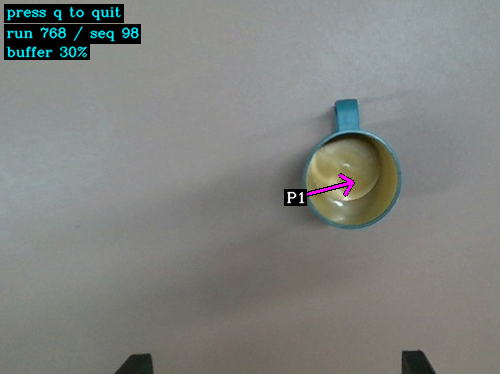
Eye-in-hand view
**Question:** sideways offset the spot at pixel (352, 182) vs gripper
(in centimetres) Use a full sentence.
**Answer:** To line the gripper up with the spot at pixel (352, 182), it needs to move 6.0 centimetres to the right.

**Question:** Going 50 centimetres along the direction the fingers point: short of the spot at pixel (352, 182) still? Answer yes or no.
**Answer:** no

